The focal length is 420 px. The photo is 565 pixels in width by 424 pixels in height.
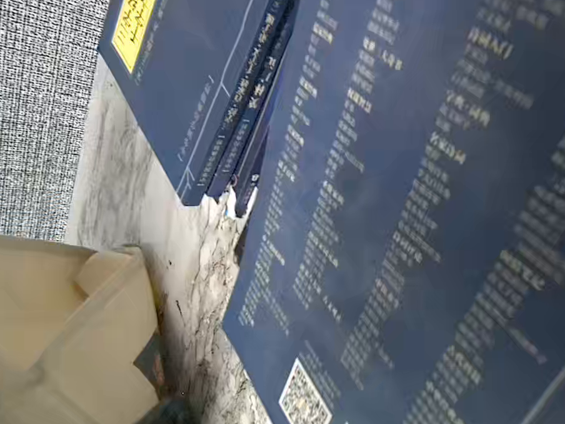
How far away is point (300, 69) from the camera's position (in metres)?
0.141

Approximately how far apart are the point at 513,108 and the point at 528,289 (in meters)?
0.039

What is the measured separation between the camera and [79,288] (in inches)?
18.37

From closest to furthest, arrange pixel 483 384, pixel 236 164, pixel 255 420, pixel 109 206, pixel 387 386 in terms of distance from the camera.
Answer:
pixel 483 384 → pixel 387 386 → pixel 236 164 → pixel 255 420 → pixel 109 206

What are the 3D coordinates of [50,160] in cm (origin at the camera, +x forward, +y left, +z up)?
(74.3, 33.2, 7.5)

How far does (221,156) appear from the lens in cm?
22.6

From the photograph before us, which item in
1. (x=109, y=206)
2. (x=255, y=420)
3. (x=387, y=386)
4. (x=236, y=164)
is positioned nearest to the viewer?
(x=387, y=386)

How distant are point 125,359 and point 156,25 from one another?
23.0cm

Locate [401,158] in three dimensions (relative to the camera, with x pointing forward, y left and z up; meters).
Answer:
(0.112, -0.033, 0.014)

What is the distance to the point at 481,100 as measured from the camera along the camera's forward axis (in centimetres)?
8.9

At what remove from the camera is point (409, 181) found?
111 mm

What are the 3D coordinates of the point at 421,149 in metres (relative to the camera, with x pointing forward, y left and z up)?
(0.106, -0.037, 0.016)

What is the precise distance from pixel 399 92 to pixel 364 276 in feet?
0.178

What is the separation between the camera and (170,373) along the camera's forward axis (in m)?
0.431

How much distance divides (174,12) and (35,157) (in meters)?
0.580

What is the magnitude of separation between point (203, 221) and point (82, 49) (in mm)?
404

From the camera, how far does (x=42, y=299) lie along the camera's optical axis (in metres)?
0.411

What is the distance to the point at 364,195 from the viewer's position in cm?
12.6

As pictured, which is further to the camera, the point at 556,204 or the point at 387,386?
the point at 387,386

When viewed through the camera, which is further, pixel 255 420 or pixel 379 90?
pixel 255 420

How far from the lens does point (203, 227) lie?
368 mm

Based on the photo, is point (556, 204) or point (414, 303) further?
point (414, 303)

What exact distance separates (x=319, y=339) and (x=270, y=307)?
0.106ft
